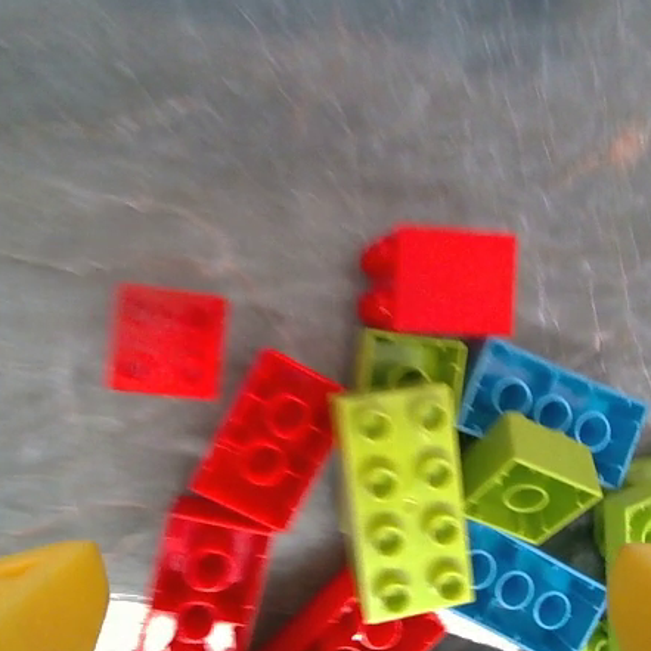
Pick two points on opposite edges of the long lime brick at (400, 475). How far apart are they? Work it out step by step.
Physical size ≈ 6.3 cm
Edge pixels: (392, 389), (414, 614)
Apparent size = sqrt((414 - 392)^2 + (614 - 389)^2) = 226 px
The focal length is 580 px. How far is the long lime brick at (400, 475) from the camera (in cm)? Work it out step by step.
Depth = focal length * physical size / apparent size = 580 * 6.3 / 226 = 16.2 cm
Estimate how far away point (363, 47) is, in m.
0.198
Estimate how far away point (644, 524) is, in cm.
19.2
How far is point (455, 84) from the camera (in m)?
0.205
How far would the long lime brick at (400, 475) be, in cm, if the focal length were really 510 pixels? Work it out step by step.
Depth = focal length * physical size / apparent size = 510 * 6.3 / 226 = 14.2 cm
